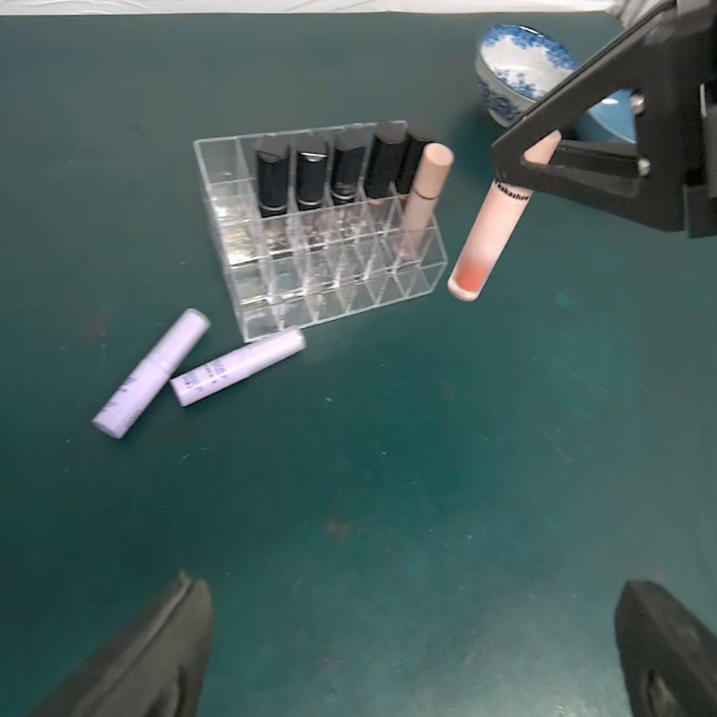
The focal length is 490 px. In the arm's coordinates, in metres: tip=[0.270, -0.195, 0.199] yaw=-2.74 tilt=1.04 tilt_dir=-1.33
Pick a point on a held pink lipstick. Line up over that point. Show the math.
Held pink lipstick: at (486, 240)
Going straight down, the gripper lands at: (318, 637)
Gap right in the image ≈ 0.049 m
Gap up in the image ≈ 0.146 m
Image right, in the arm's axes = (cos(yaw), sin(yaw)) = (cos(-2.74), sin(-2.74)) = (-0.920, -0.391)
Image up, in the arm's axes = (-sin(yaw), cos(yaw)) = (0.391, -0.920)
Move = gap right × image right + gap up × image up = 0.049 × (-0.920, -0.391) + 0.146 × (0.391, -0.920) = (0.012, -0.153) m
New position = tip + move = (0.270, -0.195) + (0.012, -0.153) = (0.282, -0.348) m
Distance to move = √(0.012² + (-0.153)²) = 0.153 m
Lined up already (within 0.02 m)? 0.153 ≥ 0.02, so no
